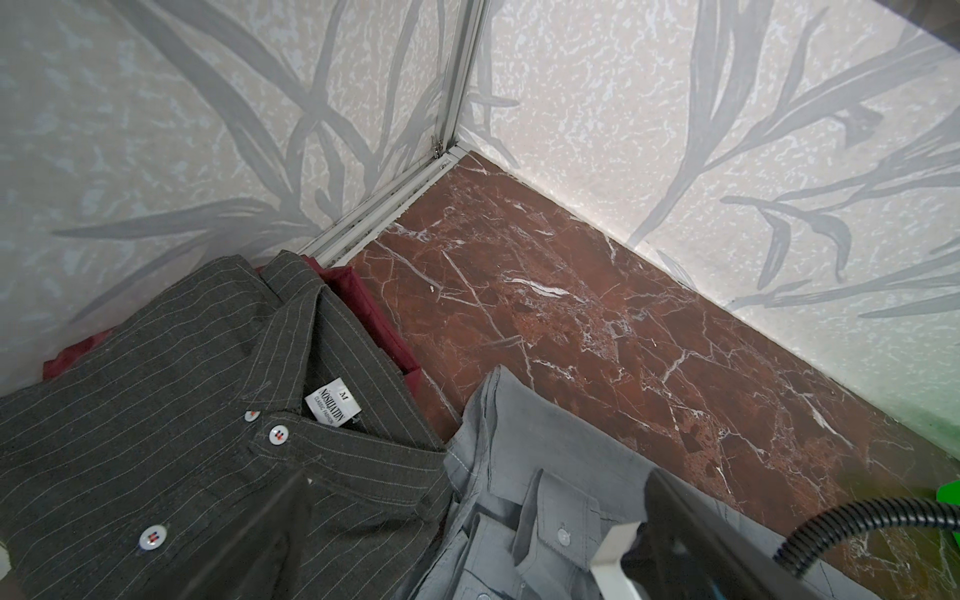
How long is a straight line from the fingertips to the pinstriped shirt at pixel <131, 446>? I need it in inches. around 9.8 inches
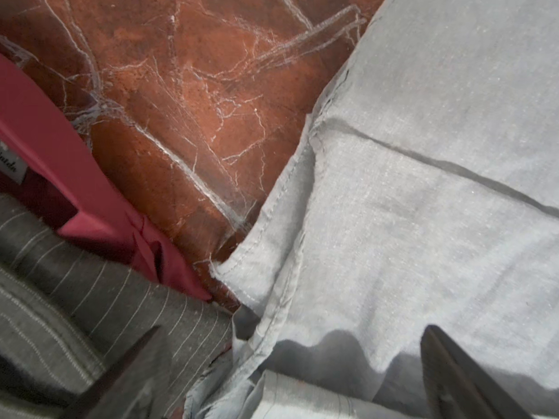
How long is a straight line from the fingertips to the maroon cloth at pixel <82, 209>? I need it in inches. around 4.2 inches
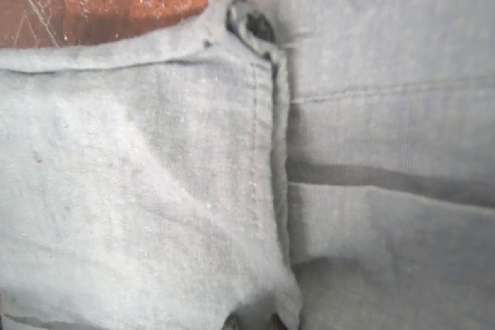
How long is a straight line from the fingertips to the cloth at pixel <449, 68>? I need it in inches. around 3.7 inches
